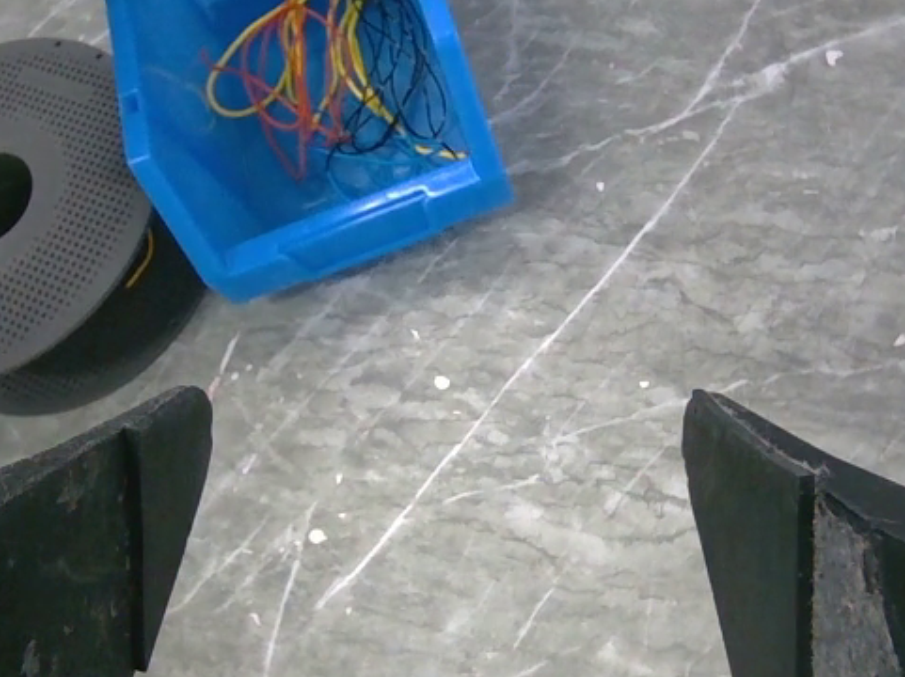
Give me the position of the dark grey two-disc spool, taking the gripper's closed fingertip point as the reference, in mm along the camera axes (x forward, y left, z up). [246, 221, 28]
